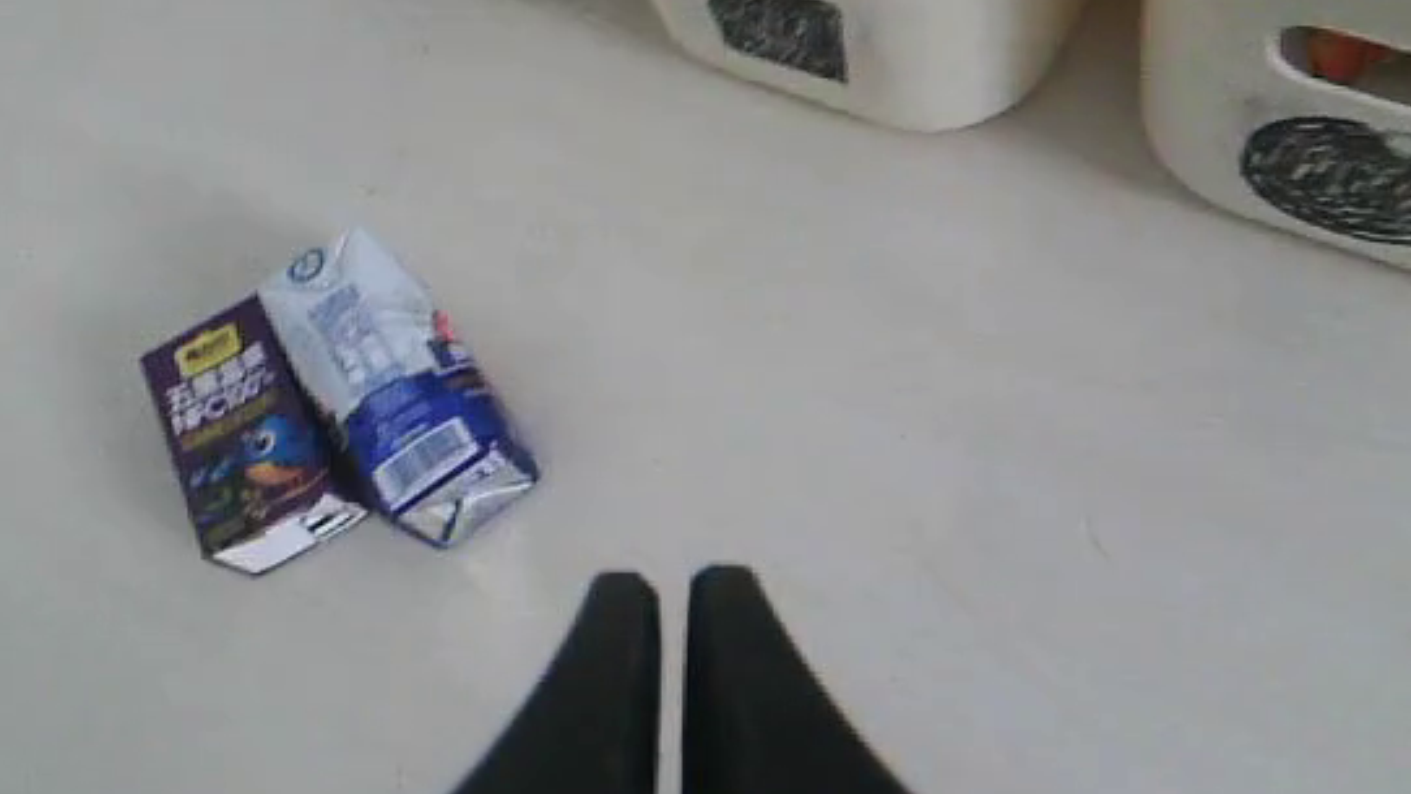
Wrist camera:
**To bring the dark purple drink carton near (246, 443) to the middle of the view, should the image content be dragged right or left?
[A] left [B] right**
[B] right

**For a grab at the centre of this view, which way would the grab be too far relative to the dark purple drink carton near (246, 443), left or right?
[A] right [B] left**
[A] right

